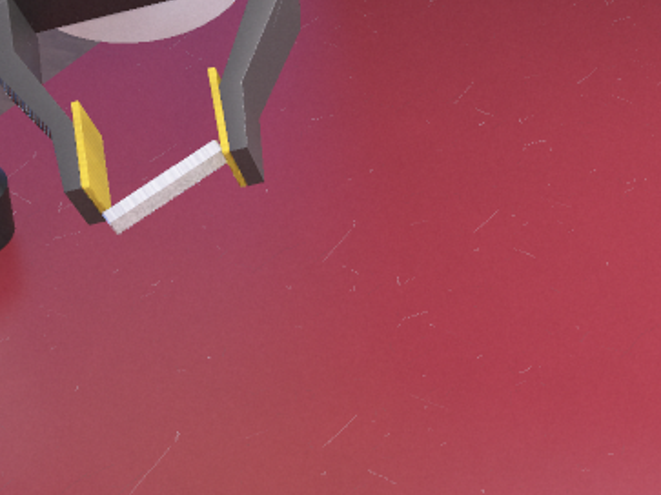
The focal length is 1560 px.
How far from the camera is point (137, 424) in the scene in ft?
2.277

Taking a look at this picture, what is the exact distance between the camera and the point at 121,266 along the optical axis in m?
0.803

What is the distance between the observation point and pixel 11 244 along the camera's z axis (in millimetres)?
823

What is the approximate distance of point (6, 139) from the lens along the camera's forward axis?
0.920 metres

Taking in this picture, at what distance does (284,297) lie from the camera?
2.548 feet

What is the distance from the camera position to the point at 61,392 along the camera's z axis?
0.716 meters
